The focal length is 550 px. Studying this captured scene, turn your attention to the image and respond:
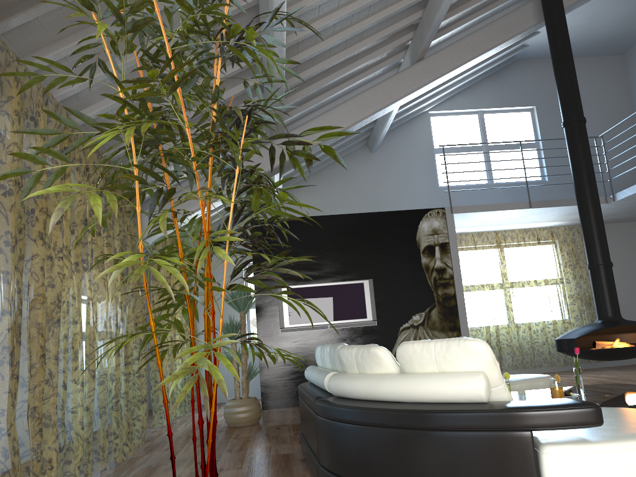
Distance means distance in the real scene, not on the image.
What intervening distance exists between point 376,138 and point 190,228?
7.28 meters

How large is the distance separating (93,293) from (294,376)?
515 centimetres

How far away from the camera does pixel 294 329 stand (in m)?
7.54

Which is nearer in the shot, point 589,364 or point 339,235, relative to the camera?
point 339,235

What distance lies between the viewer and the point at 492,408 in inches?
83.6

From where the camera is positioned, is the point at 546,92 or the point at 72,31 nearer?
the point at 72,31

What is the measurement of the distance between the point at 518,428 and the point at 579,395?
2081 mm

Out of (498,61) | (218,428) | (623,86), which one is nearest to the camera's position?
(218,428)

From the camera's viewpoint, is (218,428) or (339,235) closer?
(218,428)

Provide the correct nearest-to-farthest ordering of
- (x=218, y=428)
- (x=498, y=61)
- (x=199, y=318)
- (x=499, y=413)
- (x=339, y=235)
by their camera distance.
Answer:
(x=499, y=413) → (x=218, y=428) → (x=339, y=235) → (x=199, y=318) → (x=498, y=61)

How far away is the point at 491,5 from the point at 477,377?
20.7ft

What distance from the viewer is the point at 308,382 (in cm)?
435

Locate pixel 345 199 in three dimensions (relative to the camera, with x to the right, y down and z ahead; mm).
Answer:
(477, -696, 9721)

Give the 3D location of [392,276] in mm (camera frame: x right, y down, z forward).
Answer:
(1061, 541, 7808)

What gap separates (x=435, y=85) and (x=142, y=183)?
18.5 feet

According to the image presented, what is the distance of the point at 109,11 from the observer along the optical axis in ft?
6.56

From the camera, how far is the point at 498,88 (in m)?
10.3

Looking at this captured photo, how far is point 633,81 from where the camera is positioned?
34.1 ft

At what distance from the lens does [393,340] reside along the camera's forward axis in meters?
7.64

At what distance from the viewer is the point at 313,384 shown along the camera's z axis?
13.4 ft

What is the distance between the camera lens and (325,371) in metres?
3.35

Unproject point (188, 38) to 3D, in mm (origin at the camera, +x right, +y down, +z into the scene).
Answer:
(-490, -758, 2083)

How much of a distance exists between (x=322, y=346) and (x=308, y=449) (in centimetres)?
74
